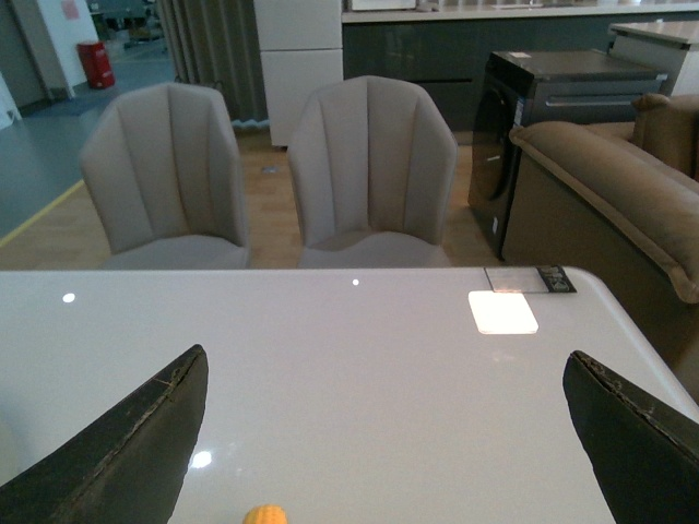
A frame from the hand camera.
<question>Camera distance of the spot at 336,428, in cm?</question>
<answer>about 50.3 centimeters</answer>
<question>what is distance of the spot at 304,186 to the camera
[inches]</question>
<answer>about 48.7 inches</answer>
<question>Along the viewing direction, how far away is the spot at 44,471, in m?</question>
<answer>about 0.063 meters</answer>
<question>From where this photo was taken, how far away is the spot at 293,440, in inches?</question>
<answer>about 19.2 inches</answer>
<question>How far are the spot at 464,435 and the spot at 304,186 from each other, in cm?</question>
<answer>about 89.3 centimeters</answer>
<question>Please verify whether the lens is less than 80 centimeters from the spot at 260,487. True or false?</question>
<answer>true</answer>
